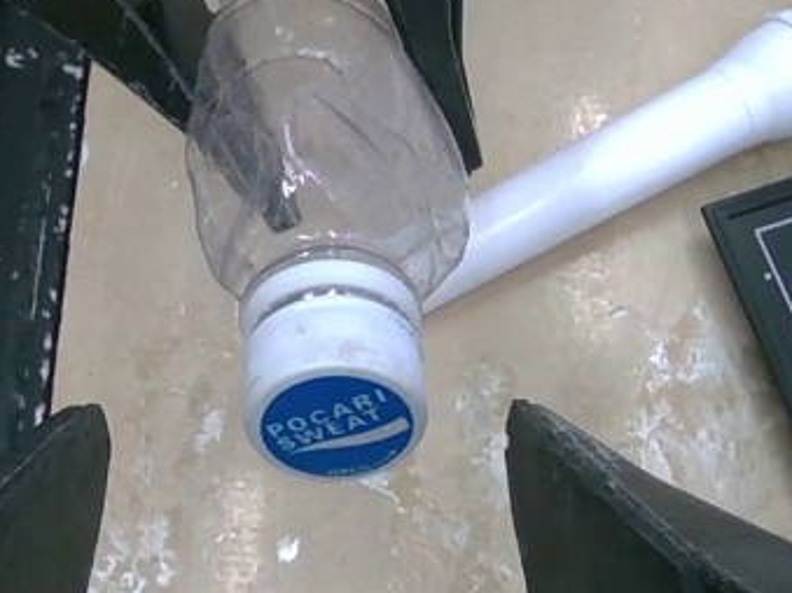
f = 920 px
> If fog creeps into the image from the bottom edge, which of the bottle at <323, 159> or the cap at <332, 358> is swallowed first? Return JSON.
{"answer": "the cap"}
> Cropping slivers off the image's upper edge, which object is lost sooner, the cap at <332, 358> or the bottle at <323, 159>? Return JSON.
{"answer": "the bottle"}
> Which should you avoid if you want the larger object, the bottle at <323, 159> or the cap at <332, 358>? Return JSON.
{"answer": "the cap"}
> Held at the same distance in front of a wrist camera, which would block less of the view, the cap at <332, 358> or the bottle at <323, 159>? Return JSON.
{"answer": "the cap"}
